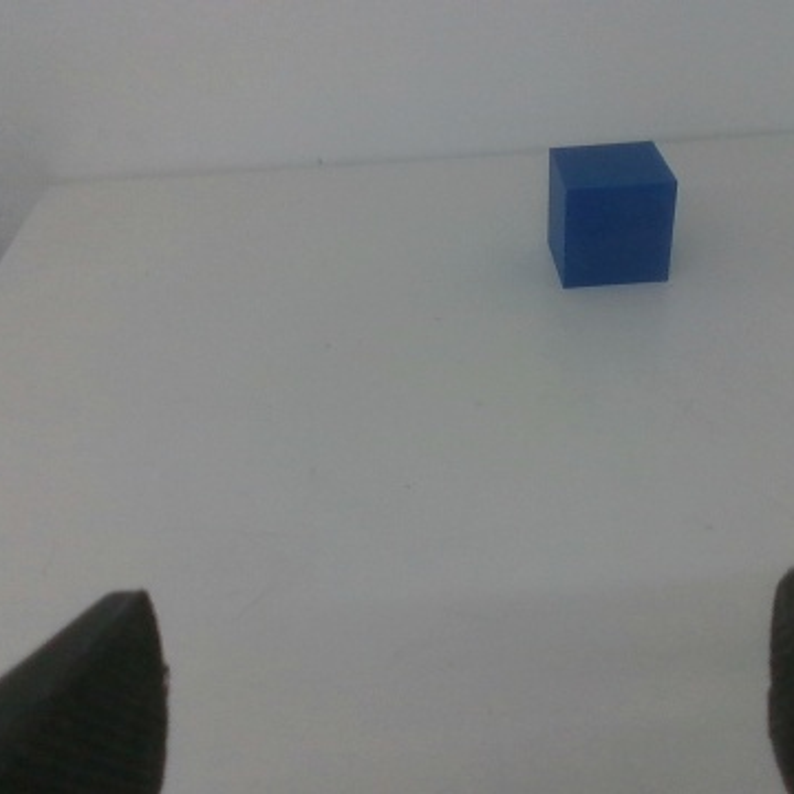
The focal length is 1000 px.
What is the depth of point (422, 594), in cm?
31.9
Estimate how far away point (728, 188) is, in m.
0.558
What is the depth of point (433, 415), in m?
0.397
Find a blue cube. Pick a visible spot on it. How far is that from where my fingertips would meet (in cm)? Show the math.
Where the fingertips would meet: pixel (475, 656), depth ≈ 11.9 cm
Blue cube: pixel (612, 179), depth ≈ 44.1 cm
Ahead = object depth - fingertip depth = 44.1 - 11.9 = 32.2 cm
Right of the fingertips ≈ 7.1 cm
Down from the fingertips ≈ -12.7 cm
Straight-line distance = √(ahead² + right² + down²) = √(32.2² + 7.1² + (-12.7)²) = 35.3 cm
